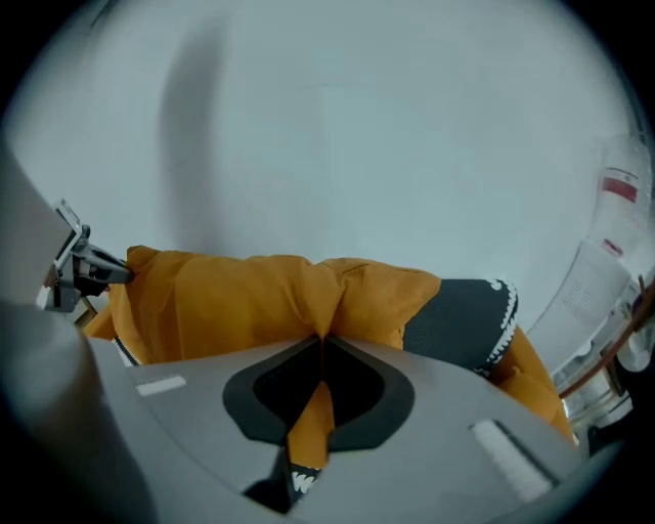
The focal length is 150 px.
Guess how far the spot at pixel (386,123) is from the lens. 0.191m.
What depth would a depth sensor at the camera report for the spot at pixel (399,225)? 0.272m.
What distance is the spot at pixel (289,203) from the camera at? 0.277m.
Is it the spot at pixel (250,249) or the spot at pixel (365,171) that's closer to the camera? The spot at pixel (365,171).
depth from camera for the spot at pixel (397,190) 0.243m.
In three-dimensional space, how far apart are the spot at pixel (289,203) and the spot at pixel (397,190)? 0.198m.
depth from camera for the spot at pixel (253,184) 0.265m.
